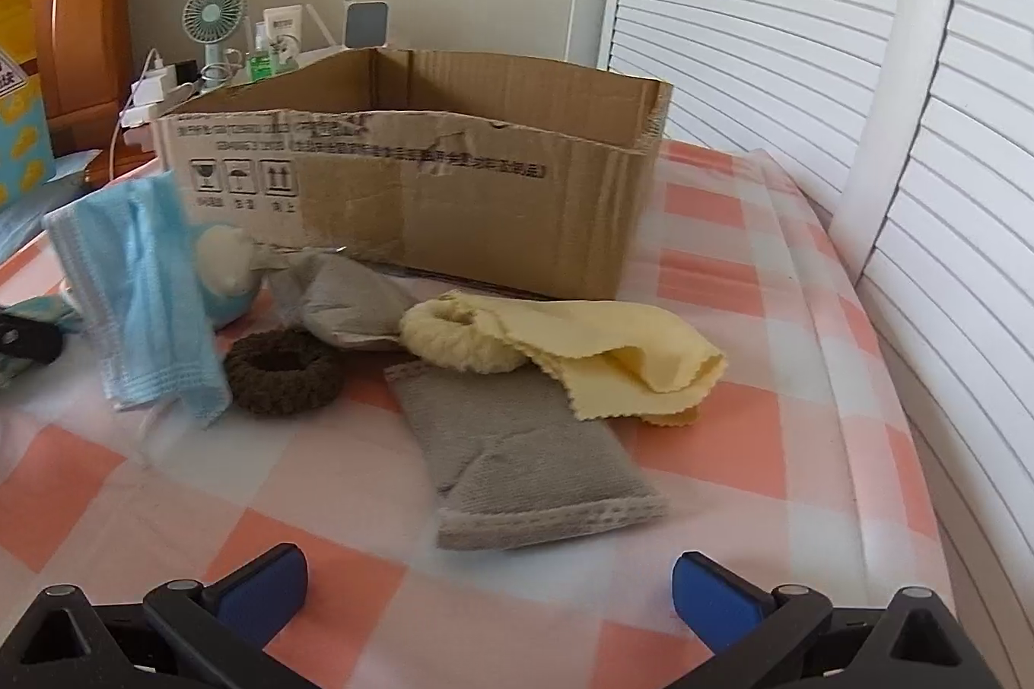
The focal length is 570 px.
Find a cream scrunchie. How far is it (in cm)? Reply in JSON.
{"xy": [441, 334], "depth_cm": 17.8}
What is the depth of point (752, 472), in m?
0.180
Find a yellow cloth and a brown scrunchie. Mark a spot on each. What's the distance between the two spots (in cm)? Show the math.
Yellow cloth: at (623, 358), depth ~ 18.9 cm
Brown scrunchie: at (284, 385), depth ~ 18.3 cm
Offset across the image ~ 11.5 cm
Depth offset = 18.9 - 18.3 = 0.6 cm
Total distance = sqrt(offset across the image**2 + depth offset**2) = sqrt(11.5**2 + 0.6**2) = 11.5 cm
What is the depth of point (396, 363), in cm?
21.2
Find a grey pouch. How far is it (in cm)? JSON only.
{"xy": [517, 468], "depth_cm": 15.9}
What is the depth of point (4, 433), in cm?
17.6
